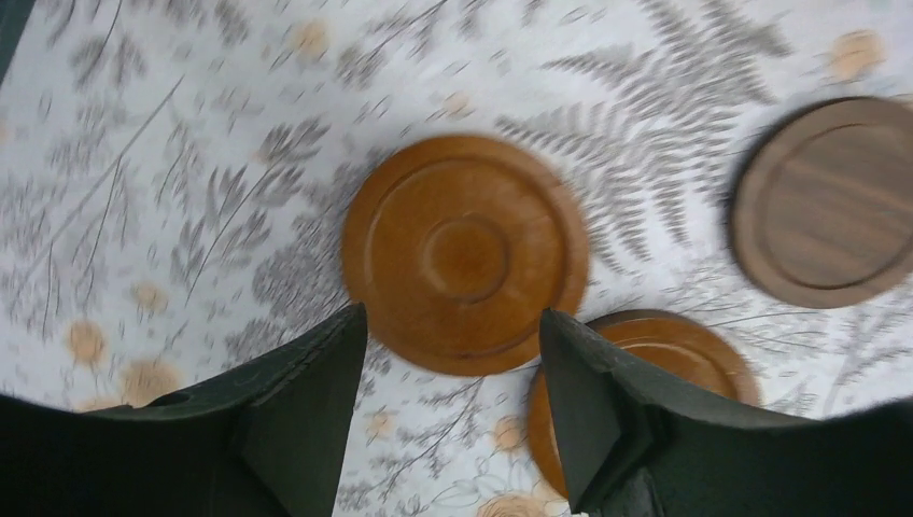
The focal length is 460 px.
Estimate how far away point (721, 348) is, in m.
0.207
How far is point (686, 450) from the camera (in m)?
0.060
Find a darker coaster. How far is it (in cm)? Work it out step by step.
Location: (829, 198)
Edges: (819, 102), (819, 308)
Size in the image = 308 − 102 = 206 px
True size ≈ 8.8 cm
Distance from the camera = focal length × true size / size in the image = 460 × 8.8 / 206 = 19.7 cm
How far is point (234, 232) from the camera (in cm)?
21.5
